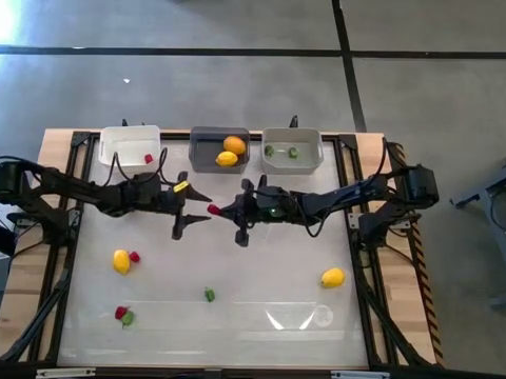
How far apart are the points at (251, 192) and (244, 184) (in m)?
0.033
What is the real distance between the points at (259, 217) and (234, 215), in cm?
7.0
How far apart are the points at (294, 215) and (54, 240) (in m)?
0.660
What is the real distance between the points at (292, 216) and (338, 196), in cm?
11.6
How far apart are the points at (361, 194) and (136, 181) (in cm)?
50.5
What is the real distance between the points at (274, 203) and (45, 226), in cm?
59.7
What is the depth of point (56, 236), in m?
0.916
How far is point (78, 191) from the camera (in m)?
0.753
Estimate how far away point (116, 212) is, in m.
0.839
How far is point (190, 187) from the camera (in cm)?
90.0
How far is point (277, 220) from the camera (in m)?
0.861
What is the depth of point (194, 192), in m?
0.911
